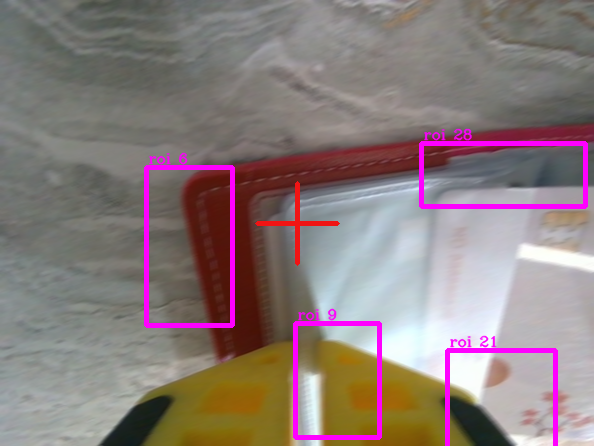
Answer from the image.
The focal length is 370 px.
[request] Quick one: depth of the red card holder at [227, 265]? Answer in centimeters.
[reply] 7.9
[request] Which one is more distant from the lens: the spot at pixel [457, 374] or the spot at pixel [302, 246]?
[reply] spot at pixel [457, 374]
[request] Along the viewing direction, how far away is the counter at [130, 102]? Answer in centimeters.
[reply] 6.4
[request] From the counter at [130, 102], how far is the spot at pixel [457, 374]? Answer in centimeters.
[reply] 11.4
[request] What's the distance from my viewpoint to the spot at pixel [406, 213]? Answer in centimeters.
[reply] 7.9
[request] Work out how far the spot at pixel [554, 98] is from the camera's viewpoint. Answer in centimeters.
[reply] 8.6
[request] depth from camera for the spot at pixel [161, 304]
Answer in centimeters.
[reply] 8.5
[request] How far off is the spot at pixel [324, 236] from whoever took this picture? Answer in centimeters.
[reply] 7.7
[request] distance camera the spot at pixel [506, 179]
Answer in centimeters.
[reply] 8.1
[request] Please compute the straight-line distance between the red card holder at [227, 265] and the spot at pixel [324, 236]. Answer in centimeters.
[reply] 2.2
